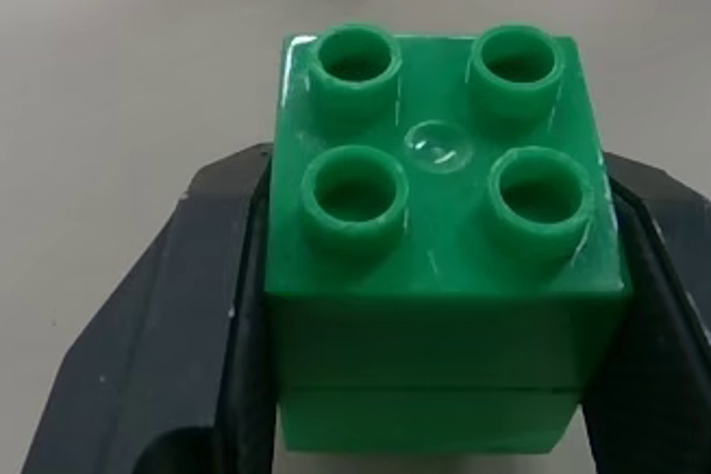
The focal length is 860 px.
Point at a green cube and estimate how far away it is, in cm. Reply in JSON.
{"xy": [444, 259], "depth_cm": 7.0}
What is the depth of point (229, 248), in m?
0.069
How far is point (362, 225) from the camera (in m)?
0.067
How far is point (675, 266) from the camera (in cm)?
6.7
